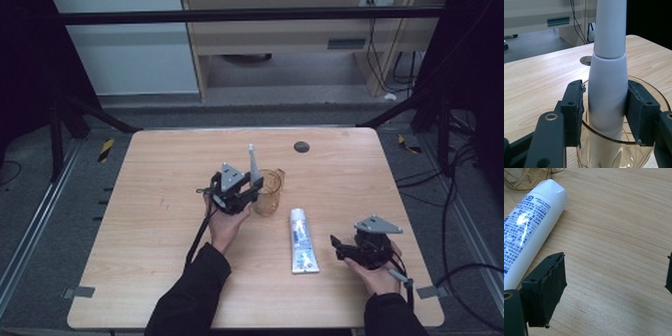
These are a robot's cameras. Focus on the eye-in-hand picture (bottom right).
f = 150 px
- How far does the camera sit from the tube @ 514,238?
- The tube @ 514,238 sits about 13.7 cm away.
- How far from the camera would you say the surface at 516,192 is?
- Somewhere near 22.5 cm.
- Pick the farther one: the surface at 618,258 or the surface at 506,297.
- My answer is the surface at 618,258.
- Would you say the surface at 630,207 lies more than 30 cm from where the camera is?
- No
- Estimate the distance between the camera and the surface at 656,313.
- Close to 12.0 cm.
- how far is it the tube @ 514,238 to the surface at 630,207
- My estimate is 14.0 cm.
